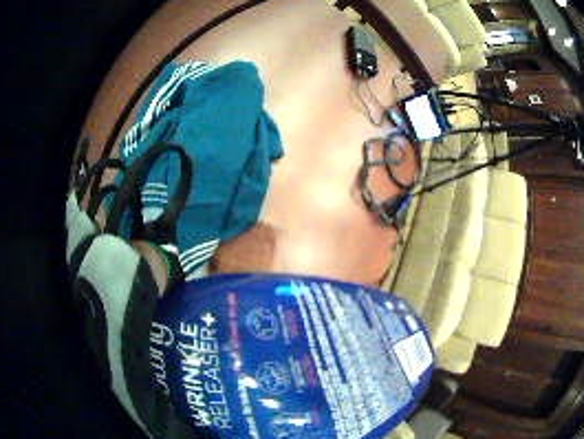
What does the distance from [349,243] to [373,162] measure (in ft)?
0.620

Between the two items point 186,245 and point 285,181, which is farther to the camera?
point 285,181

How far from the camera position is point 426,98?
11.71 inches

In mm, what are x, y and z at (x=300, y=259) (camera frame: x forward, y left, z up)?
(298, -14, -71)

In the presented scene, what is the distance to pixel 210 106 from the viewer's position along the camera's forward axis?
7.01 inches

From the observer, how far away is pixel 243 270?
26.7cm

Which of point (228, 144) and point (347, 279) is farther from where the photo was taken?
point (347, 279)

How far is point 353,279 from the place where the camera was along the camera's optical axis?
34.3 cm

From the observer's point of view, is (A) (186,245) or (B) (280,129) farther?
(B) (280,129)

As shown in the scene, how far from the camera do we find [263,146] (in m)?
0.230

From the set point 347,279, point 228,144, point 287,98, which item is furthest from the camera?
point 347,279

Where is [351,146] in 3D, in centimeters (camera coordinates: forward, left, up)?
(30.9, -11.6, 15.1)

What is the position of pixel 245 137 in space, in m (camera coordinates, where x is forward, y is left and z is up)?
(0.207, 0.065, 0.105)

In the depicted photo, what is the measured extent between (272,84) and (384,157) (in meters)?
0.291

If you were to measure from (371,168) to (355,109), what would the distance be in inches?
5.54

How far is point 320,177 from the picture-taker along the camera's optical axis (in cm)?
29.5

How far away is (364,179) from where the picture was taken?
0.324 metres

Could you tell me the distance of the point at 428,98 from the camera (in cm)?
29.3

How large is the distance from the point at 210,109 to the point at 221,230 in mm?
159

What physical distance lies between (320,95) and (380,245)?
14.17 inches

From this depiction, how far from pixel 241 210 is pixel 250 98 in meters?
0.156

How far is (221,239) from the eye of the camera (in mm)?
232

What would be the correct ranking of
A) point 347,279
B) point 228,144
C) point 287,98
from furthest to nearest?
1. point 347,279
2. point 287,98
3. point 228,144
